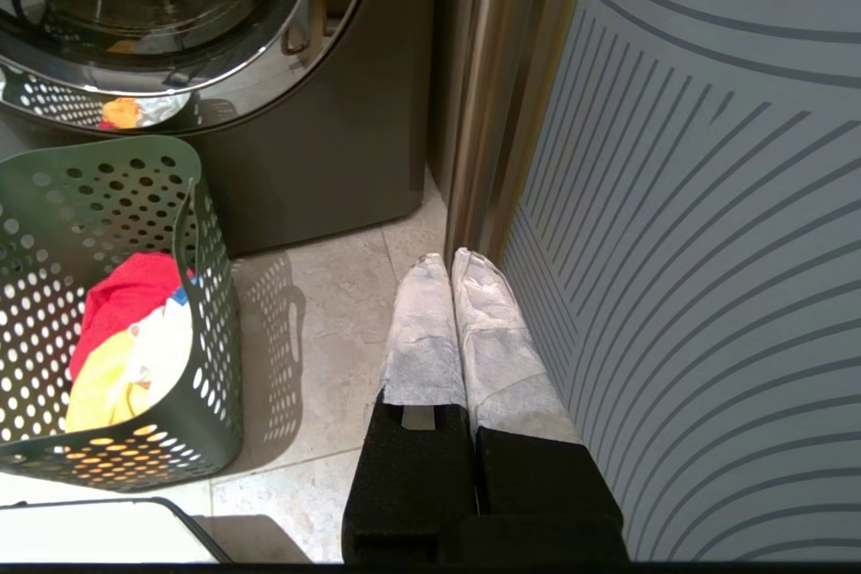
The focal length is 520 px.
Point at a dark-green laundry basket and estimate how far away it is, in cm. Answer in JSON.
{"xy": [13, 263], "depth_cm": 64.5}
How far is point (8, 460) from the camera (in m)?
0.468
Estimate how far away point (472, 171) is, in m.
0.288
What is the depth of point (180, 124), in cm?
64.3
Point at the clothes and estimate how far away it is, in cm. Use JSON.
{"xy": [126, 334], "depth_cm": 71.6}
